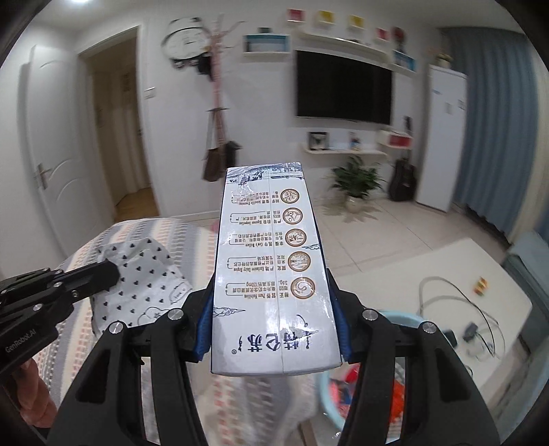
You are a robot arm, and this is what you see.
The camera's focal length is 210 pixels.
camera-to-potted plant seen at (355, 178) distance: 182.4 cm
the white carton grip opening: 5.0 cm
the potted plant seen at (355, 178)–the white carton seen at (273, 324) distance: 195.0 cm
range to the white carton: 7.9 cm
